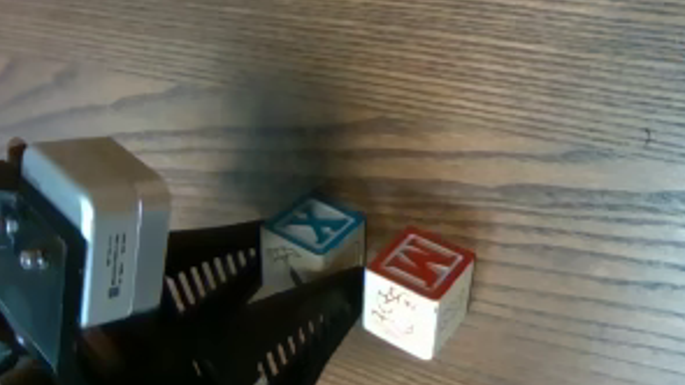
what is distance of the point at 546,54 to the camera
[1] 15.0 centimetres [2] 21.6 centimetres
2

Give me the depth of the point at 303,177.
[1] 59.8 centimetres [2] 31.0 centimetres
2

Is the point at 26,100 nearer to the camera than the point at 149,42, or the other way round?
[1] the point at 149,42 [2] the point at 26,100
1

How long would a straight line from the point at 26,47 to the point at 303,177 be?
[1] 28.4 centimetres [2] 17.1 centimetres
2

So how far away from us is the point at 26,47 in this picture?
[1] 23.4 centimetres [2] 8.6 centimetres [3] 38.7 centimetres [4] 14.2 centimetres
3

